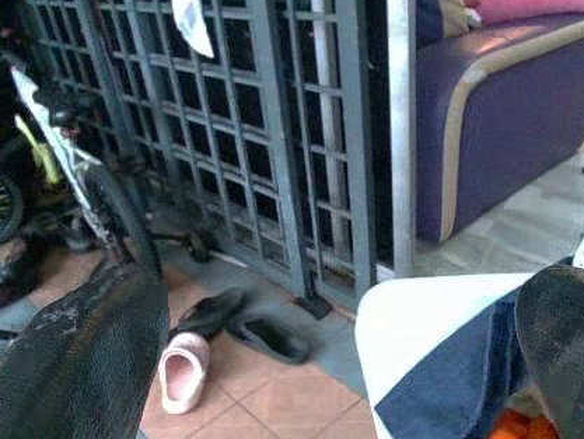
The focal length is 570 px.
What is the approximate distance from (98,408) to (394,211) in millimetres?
1124

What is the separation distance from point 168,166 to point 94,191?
0.729 feet

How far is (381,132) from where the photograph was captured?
1.126m

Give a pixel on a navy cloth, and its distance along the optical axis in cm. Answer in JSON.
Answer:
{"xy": [455, 382], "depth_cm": 25.6}

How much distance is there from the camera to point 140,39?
137.7 centimetres

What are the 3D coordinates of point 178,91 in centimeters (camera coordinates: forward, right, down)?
(137.3, -26.9, -30.0)

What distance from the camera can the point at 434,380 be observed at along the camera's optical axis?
0.870 ft

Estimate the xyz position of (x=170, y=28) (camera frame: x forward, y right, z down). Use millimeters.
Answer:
(1329, -277, -432)

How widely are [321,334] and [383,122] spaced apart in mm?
453

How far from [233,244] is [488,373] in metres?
1.218

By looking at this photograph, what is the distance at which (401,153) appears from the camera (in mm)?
1111

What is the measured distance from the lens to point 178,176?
5.031 feet

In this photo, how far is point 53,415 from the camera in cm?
6.1

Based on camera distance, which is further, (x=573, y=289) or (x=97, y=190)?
(x=97, y=190)

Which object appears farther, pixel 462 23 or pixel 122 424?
pixel 462 23

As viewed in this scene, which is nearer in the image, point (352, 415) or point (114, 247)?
point (352, 415)

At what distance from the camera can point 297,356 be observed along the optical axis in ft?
3.702

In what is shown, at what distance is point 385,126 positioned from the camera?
3.686 ft
